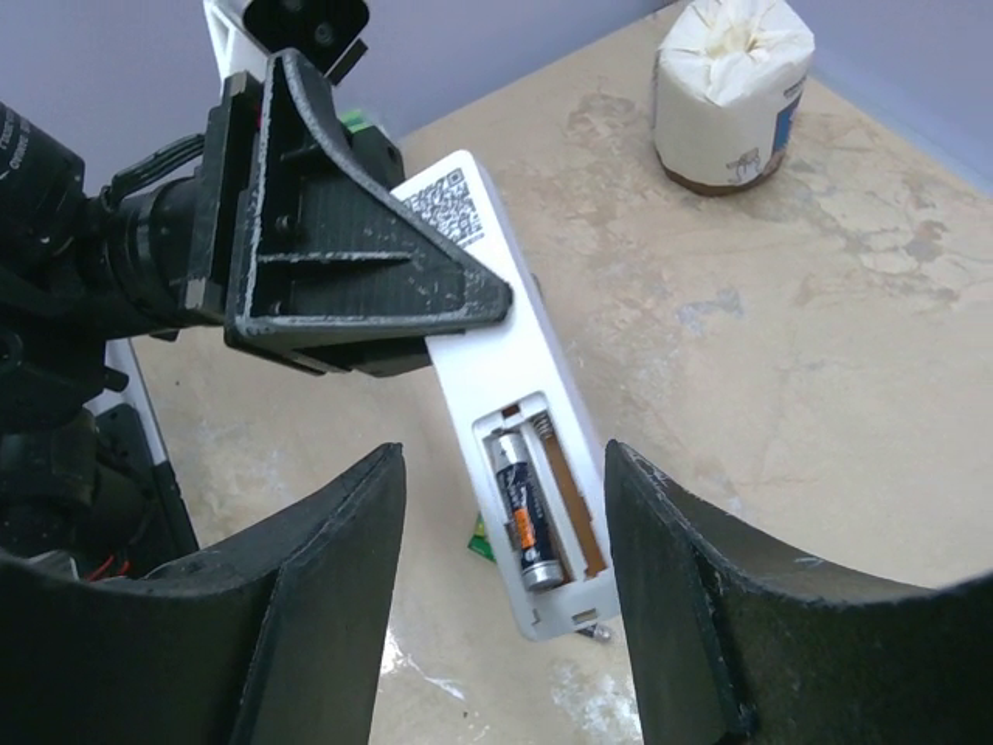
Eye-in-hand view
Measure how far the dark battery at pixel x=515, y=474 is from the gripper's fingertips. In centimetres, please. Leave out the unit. 1.8
